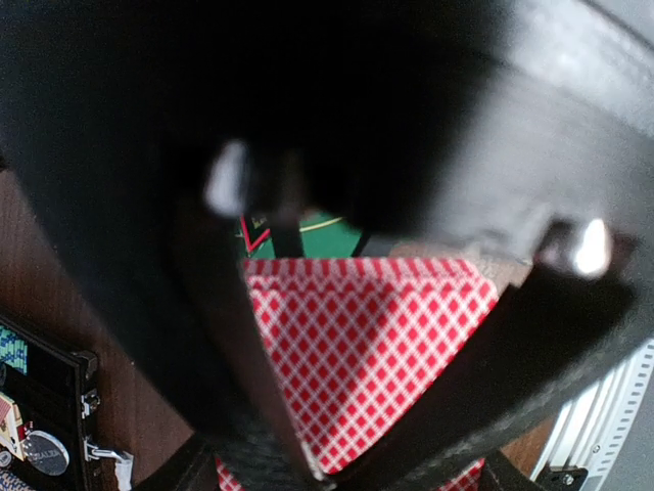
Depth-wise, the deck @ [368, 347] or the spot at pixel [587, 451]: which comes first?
the deck @ [368, 347]
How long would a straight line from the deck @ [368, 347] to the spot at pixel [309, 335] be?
around 0.012 m
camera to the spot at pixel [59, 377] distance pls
around 0.243 m
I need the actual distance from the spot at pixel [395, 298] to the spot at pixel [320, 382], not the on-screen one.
around 0.023 m
